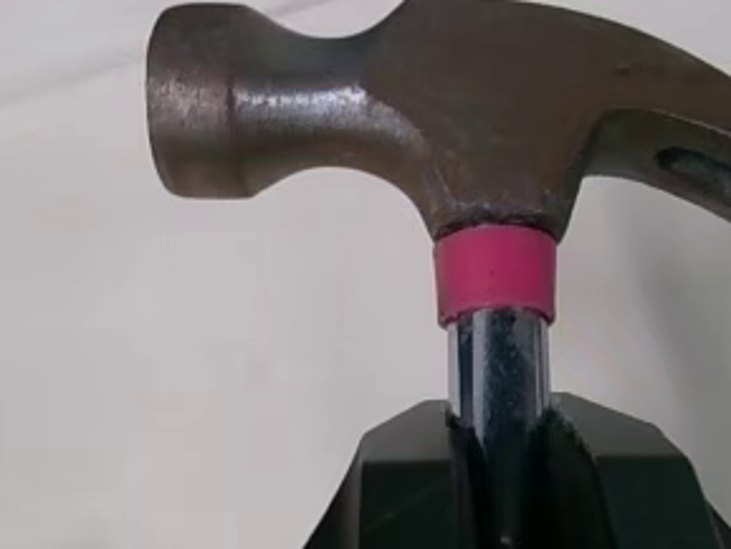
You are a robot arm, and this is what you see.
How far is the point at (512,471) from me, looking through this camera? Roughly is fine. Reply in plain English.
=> Its depth is about 3 inches.
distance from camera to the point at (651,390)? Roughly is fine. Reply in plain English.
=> Estimated at 8 inches.
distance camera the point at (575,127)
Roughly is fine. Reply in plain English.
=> 4 inches or so.
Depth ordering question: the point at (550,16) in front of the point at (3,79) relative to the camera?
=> yes
